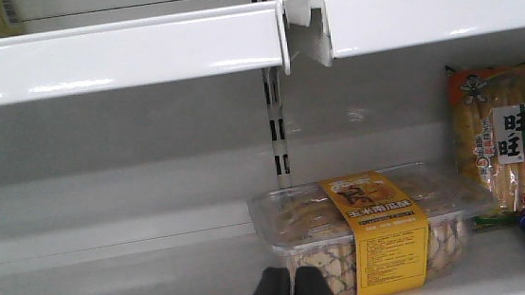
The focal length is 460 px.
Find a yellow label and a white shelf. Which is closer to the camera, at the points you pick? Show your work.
Yellow label: pixel (378, 232), depth: about 43.6 cm
White shelf: pixel (133, 285), depth: about 57.5 cm
Depths: 43.6 < 57.5
Answer: yellow label
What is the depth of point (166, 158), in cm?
60.6
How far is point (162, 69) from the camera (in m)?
0.237
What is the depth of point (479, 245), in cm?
55.0
